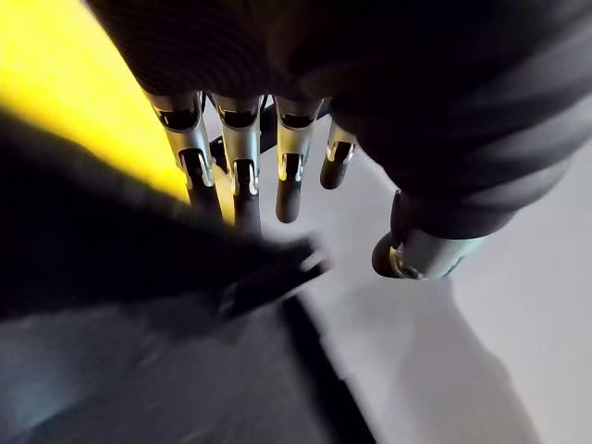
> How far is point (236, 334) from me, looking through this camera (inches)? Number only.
3.6
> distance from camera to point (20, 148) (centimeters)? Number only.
9.3
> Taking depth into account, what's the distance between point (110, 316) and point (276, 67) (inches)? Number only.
2.6
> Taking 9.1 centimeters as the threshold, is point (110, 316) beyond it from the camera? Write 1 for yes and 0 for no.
0
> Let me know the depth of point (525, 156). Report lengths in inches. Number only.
2.0
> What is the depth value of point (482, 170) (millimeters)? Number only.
55
